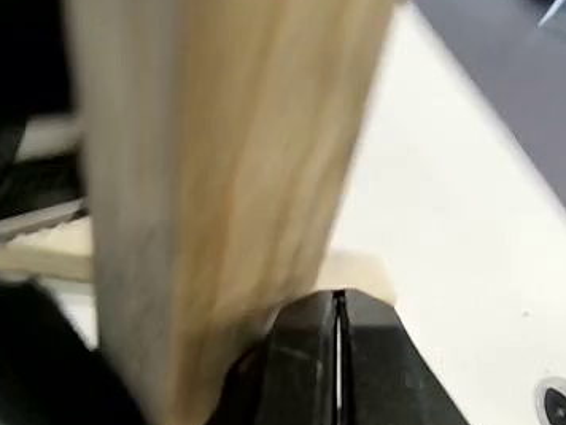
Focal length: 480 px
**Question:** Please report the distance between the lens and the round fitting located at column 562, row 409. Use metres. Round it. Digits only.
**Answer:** 0.27

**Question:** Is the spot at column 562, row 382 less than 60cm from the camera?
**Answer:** Yes

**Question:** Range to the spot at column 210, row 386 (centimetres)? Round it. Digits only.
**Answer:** 8

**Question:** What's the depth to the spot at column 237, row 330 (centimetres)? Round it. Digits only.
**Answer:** 8

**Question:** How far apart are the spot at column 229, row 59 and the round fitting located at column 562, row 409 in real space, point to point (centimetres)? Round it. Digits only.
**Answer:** 32

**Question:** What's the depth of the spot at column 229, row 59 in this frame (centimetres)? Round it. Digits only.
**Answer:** 5

